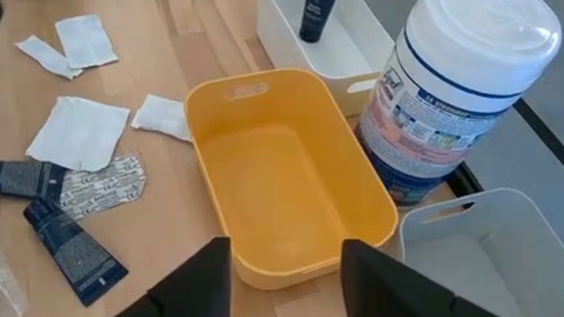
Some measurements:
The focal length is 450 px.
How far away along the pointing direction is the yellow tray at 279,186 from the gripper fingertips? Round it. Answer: 34 centimeters.
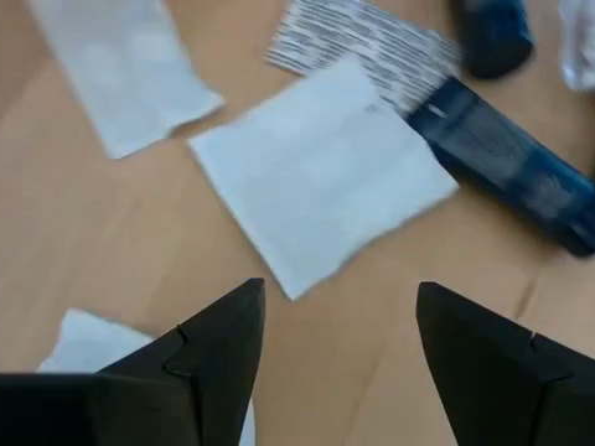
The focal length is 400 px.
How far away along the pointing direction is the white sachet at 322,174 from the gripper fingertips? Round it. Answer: 8 centimeters.
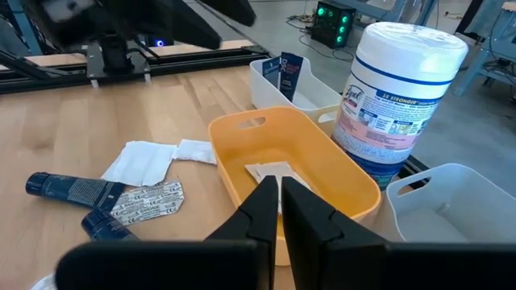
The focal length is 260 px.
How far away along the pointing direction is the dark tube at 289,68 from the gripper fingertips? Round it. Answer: 43 centimeters.
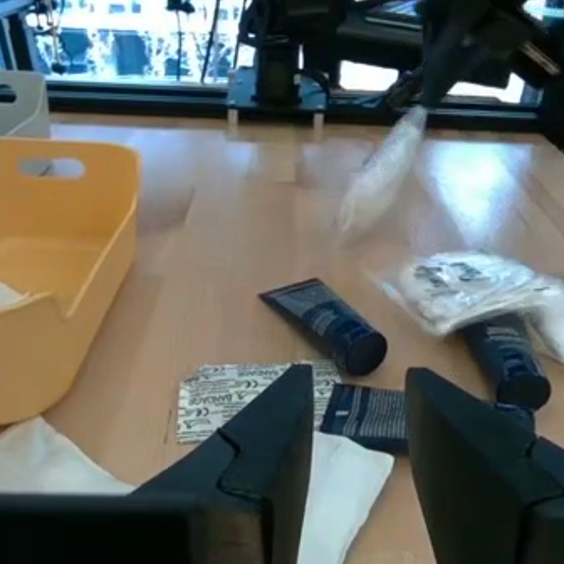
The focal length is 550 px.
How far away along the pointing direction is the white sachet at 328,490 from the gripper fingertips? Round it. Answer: 10 centimeters.
